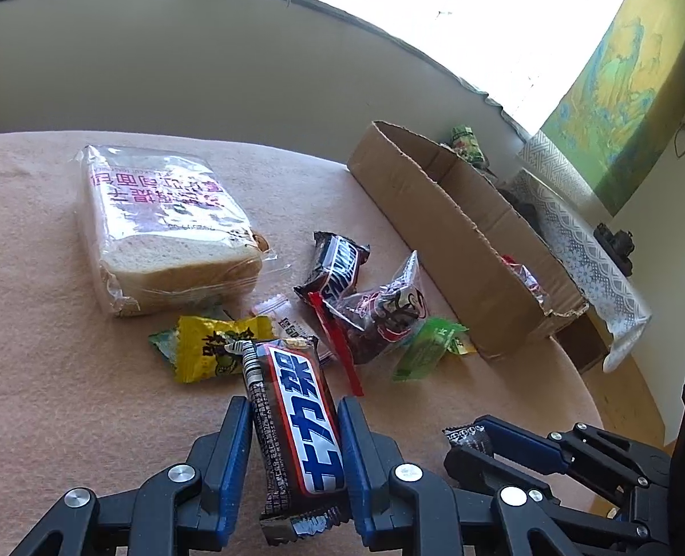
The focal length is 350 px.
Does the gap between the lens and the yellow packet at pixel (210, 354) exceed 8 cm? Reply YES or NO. YES
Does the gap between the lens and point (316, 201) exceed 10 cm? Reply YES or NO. YES
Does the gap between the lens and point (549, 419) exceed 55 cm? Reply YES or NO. NO
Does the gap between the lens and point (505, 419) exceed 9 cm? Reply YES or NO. YES
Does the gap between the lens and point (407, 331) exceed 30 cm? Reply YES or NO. NO
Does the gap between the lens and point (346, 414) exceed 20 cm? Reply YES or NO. NO
